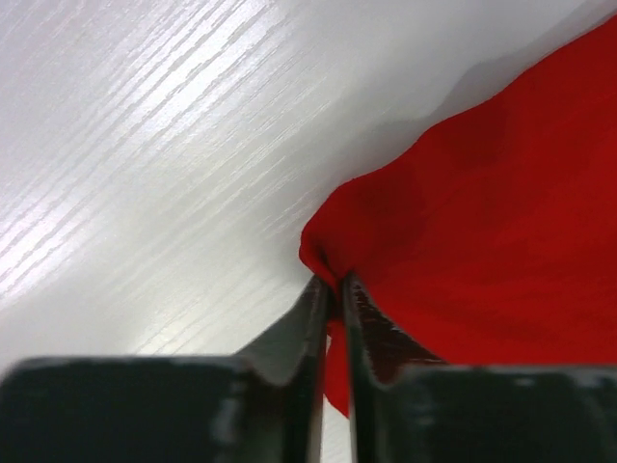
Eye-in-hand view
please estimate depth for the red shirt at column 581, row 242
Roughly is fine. 135 mm
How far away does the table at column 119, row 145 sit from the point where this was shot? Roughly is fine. 132 mm
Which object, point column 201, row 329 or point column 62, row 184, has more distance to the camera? Point column 201, row 329
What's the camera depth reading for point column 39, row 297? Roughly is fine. 159 mm
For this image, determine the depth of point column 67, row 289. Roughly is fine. 157 mm
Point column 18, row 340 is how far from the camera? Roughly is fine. 169 mm
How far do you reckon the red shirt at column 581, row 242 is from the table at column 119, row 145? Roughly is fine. 154 mm
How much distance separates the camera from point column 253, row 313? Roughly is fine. 159 mm
